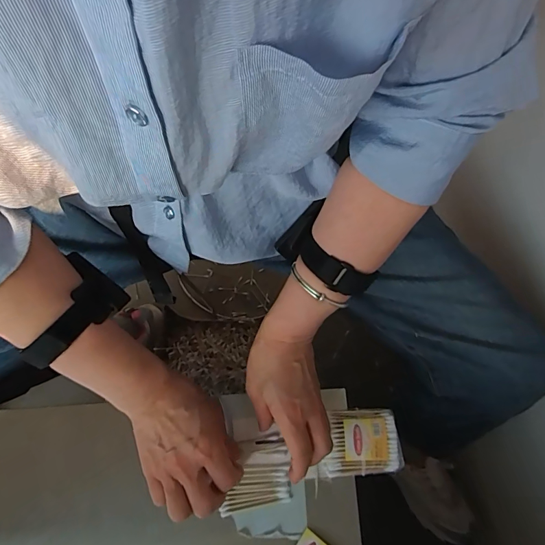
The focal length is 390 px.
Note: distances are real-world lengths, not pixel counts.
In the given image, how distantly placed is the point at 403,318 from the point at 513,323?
11.4 centimetres

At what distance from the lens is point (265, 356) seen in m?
0.36

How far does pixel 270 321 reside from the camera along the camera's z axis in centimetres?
35.7

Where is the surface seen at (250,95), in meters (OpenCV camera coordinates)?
(-0.011, -0.089, 0.194)

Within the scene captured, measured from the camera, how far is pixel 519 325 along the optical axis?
414 mm

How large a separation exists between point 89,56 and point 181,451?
0.996ft

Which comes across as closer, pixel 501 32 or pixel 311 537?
pixel 501 32

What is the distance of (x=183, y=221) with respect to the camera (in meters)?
0.33

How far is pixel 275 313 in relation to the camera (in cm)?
35.4

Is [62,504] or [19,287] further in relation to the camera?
[62,504]

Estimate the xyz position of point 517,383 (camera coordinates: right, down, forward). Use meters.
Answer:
(0.259, 0.117, 0.408)

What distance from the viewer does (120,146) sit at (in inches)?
8.11

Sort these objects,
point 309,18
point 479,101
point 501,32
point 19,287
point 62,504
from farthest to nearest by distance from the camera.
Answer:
point 62,504
point 19,287
point 479,101
point 501,32
point 309,18

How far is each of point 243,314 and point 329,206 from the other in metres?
0.61

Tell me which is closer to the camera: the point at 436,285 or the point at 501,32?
the point at 501,32

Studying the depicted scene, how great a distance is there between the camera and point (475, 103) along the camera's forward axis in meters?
0.24

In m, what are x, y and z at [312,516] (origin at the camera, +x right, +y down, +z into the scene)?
(0.040, 0.242, 0.385)

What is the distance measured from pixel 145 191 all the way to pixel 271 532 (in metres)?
0.35

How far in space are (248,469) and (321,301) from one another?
20.2 cm

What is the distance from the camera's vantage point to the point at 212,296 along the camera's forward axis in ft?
3.06

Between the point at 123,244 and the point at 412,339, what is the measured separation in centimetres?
33.7

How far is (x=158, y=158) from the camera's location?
0.680 ft

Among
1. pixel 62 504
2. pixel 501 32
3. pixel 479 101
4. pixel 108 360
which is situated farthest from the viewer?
pixel 62 504
